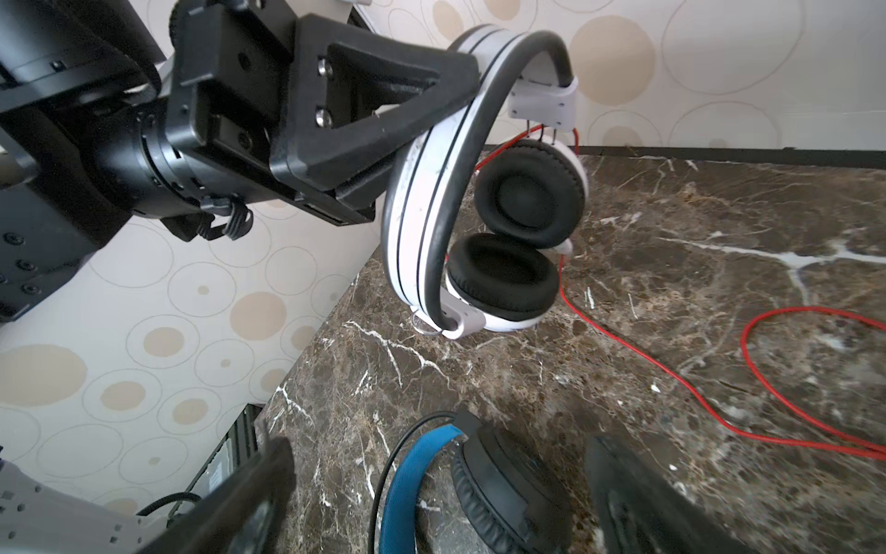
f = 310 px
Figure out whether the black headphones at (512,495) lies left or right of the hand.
For the black headphones at (512,495), it's right.
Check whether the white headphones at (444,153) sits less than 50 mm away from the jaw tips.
no
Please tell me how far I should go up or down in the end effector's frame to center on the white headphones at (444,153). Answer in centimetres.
You'd move 7.2 cm up.
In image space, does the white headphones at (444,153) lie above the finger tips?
Yes.
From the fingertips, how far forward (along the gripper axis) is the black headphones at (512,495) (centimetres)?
6.5 cm from the fingertips.
